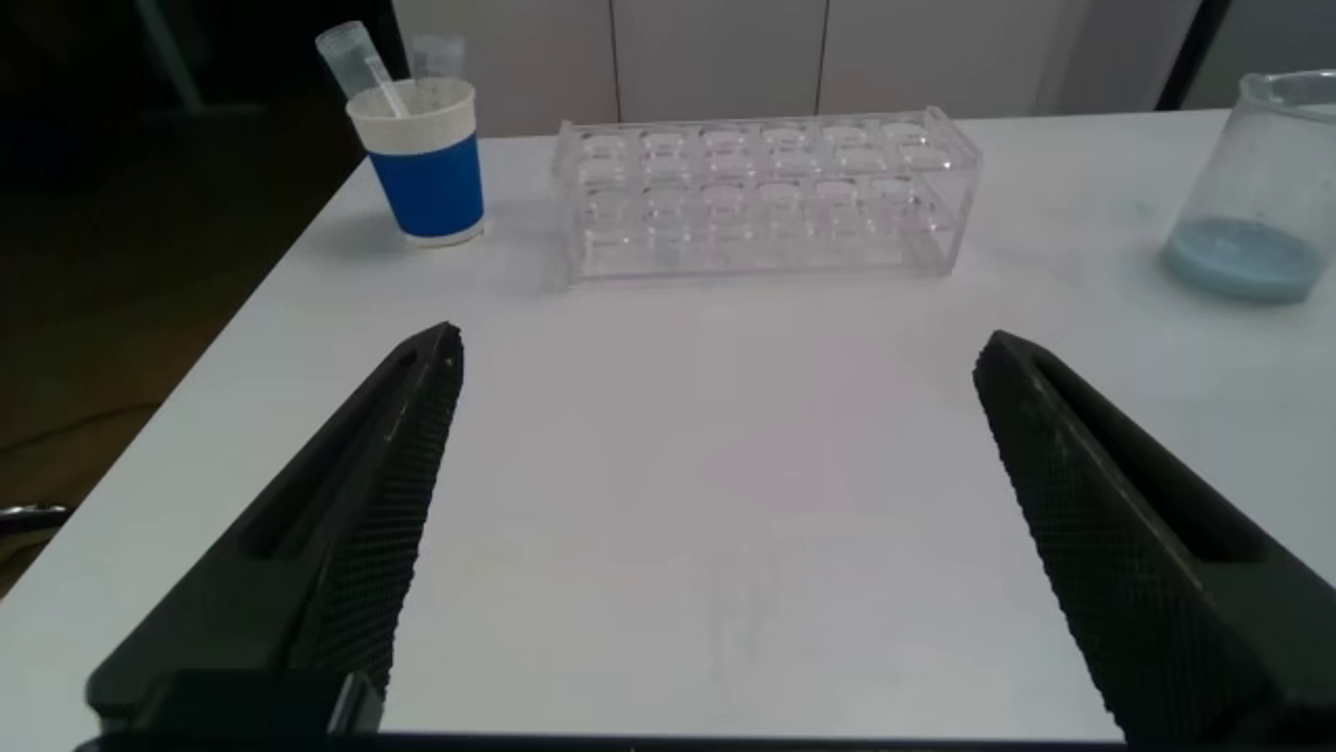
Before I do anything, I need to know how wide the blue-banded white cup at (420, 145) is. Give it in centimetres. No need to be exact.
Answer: 6
